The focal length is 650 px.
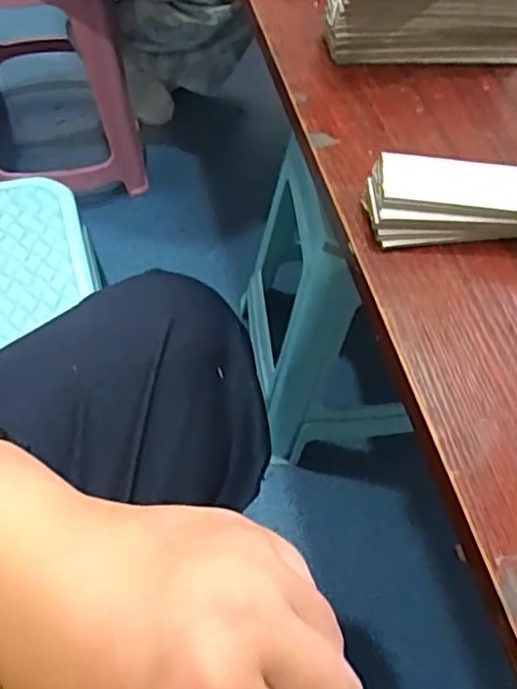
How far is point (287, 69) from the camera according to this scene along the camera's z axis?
38.6cm

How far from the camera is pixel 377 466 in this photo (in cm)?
101.4

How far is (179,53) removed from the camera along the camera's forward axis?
43.06 inches

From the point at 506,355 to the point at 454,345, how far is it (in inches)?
0.93

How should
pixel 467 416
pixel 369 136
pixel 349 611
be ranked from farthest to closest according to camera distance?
pixel 349 611
pixel 369 136
pixel 467 416

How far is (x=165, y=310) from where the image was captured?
1.345 ft

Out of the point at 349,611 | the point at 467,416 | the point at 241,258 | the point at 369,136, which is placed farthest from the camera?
the point at 241,258

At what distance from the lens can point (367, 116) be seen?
1.213 ft

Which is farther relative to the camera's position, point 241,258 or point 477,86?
point 241,258

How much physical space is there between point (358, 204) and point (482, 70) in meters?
0.157

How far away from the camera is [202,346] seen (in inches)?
16.25

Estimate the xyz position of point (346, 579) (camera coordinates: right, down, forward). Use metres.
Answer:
(0.131, 0.346, 0.973)

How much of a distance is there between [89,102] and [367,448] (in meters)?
1.014

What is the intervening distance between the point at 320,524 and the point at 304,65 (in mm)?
770

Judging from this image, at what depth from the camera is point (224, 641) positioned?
0.177m

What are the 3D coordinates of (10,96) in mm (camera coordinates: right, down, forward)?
(-564, -567, 1464)

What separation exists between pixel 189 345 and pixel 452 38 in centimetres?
25.2

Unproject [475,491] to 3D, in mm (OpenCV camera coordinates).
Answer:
(83, 56, 250)

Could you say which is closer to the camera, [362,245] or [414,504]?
[362,245]

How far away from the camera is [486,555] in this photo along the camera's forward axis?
23.9 cm

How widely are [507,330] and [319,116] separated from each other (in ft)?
0.527

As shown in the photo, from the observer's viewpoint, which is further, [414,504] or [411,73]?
[414,504]

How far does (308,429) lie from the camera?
3.095ft
